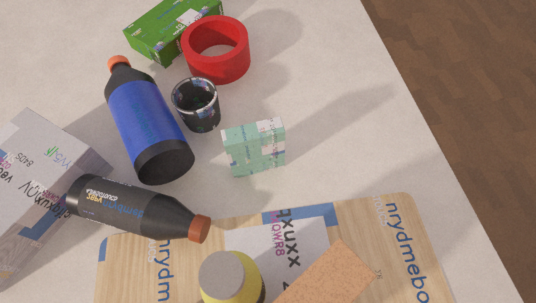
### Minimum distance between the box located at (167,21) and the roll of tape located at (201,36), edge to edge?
About 1.0cm

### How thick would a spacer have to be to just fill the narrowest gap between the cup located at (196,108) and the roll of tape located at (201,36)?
About 3.2cm

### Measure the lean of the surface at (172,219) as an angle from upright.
About 68 degrees

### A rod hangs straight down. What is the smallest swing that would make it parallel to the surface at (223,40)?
About 0 degrees

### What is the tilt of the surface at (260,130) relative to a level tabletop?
About 0 degrees

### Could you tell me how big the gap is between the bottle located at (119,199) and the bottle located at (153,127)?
About 0.6cm

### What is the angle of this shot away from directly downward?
About 29 degrees

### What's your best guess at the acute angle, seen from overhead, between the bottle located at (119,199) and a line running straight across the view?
About 17 degrees

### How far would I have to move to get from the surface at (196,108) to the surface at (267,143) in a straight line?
About 15.6cm

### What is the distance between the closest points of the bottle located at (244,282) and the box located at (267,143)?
About 11.0cm

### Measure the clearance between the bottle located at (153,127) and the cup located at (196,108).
About 0.7cm

